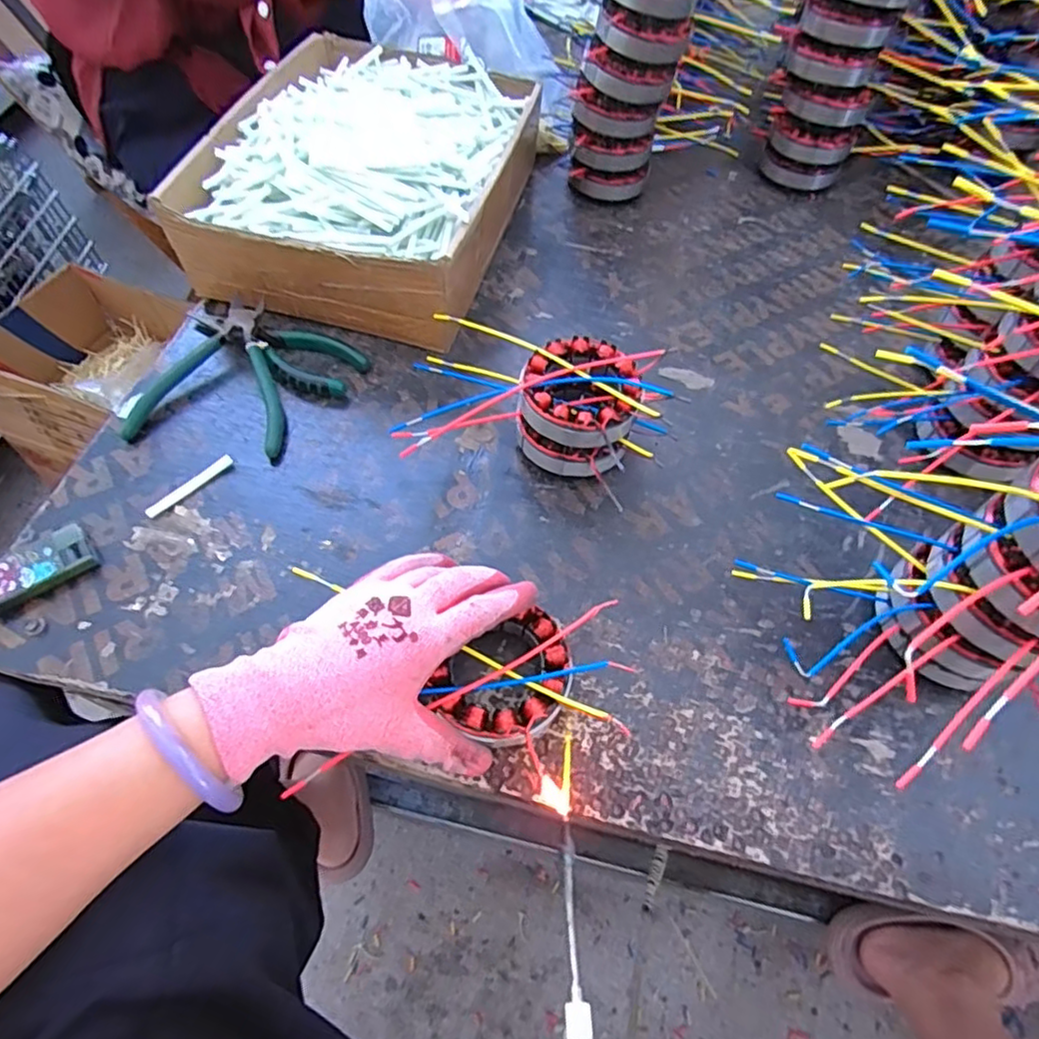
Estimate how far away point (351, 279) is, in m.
0.514
